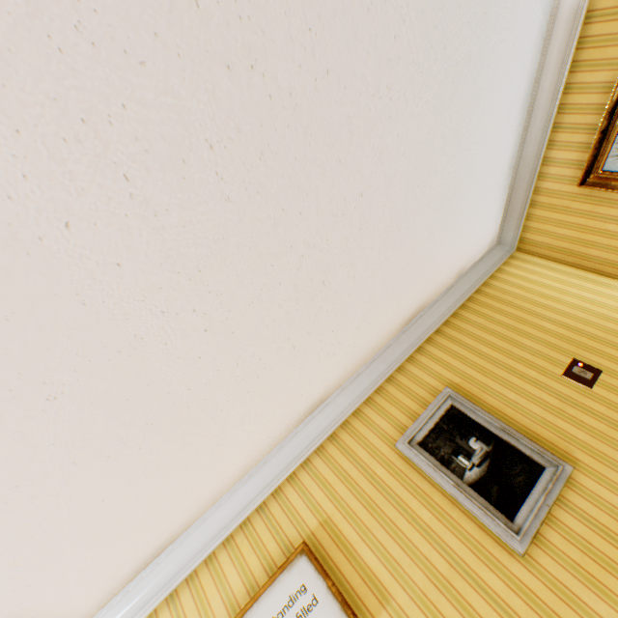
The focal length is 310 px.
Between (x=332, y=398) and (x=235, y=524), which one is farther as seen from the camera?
(x=332, y=398)

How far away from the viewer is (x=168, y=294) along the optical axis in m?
1.50

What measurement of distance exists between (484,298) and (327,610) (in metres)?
3.22

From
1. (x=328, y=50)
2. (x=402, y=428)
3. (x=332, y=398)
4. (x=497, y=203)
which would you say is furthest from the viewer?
(x=497, y=203)

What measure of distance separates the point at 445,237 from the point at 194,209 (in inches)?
101

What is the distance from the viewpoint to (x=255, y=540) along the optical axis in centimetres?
236

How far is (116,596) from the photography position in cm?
219

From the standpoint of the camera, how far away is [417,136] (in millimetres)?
2178

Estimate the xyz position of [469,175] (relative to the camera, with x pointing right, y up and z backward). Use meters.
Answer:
(1.50, 1.25, -2.89)

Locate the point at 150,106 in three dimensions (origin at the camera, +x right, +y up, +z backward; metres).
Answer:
(-0.59, 0.75, -1.14)

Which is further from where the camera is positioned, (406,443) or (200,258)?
(406,443)

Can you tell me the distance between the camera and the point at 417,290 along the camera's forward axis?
3223mm

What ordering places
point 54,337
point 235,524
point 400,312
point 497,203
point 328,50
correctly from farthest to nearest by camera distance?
point 497,203 > point 400,312 > point 235,524 > point 328,50 > point 54,337

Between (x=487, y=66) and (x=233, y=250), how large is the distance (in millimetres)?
2431

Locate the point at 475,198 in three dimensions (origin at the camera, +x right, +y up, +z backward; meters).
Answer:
(1.71, 1.13, -3.17)

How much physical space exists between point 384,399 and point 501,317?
161 centimetres

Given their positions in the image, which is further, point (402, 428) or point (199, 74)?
point (402, 428)

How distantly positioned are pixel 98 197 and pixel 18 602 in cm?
227

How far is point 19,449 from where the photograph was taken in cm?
137

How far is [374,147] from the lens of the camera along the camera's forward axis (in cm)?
195

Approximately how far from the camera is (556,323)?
315 cm

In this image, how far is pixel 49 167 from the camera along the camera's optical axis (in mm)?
1041

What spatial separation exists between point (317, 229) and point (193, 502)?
86.9 inches
